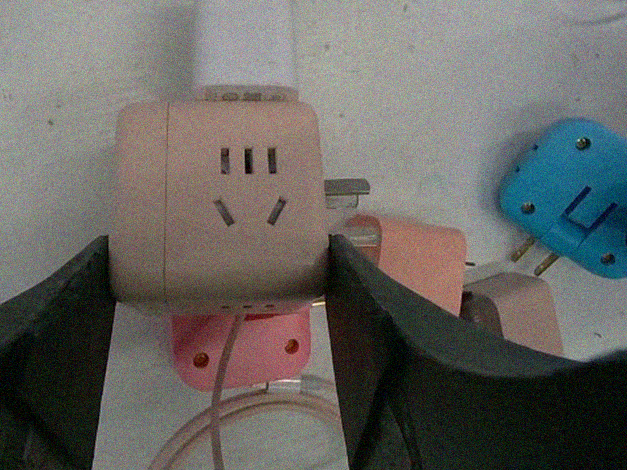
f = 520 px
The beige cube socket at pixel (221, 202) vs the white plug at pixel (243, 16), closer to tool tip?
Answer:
The beige cube socket.
